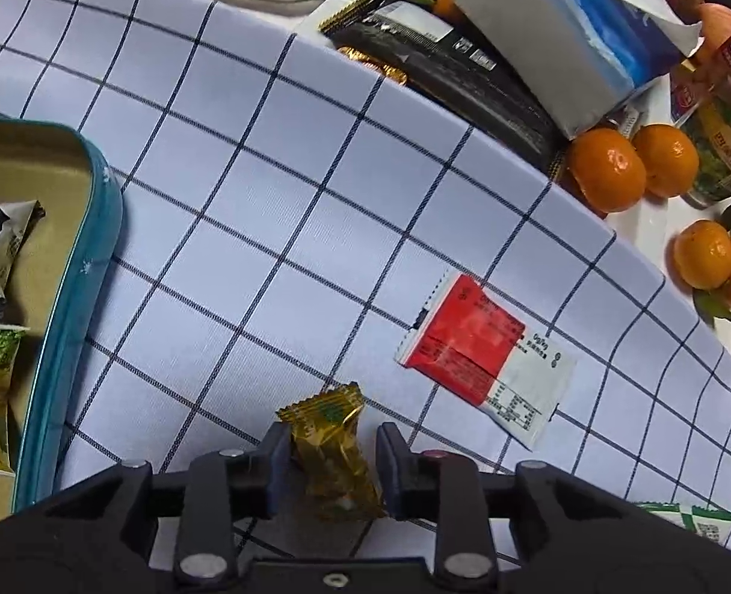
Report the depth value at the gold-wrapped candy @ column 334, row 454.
approximately 14.2 cm
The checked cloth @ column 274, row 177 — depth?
approximately 18.7 cm
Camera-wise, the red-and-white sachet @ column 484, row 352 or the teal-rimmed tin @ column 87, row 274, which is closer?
the teal-rimmed tin
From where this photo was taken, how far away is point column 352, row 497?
approximately 14.3 cm
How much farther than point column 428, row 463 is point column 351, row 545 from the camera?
approximately 5.7 cm
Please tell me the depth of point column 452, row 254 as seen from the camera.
approximately 19.5 cm
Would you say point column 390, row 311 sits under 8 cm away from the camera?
no
